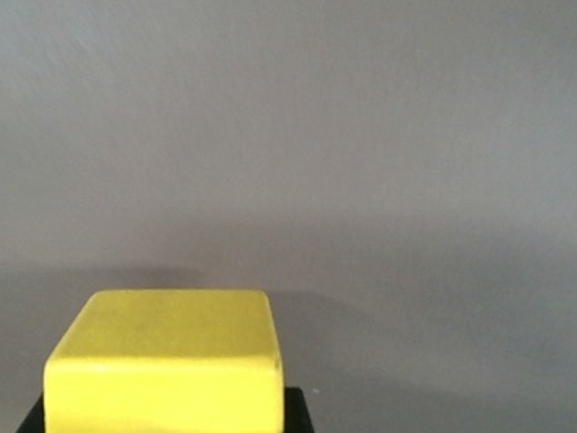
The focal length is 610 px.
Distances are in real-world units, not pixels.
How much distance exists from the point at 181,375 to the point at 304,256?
87mm

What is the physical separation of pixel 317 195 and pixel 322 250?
0.018 m

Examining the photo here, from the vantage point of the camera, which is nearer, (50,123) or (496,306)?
(50,123)

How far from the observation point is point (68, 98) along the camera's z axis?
19.0 centimetres

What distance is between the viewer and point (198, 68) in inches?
7.58

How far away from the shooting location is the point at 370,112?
0.655 ft

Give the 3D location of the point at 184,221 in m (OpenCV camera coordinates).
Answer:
(-0.035, 0.002, 0.199)

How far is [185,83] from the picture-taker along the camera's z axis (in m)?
0.193

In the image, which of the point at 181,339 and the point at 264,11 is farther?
the point at 264,11

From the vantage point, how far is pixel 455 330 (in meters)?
0.212

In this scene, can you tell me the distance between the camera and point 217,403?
0.126m

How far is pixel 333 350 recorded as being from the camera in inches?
8.25

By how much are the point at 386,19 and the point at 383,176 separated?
1.97 inches

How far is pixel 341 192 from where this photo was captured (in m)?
0.202

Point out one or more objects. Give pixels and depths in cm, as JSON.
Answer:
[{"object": "yellow block", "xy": [165, 402], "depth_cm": 12.5}]

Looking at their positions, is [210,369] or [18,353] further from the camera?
[18,353]

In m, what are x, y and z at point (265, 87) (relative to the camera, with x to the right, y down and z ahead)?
(-0.008, -0.042, 0.195)

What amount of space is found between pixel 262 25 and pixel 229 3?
0.013m
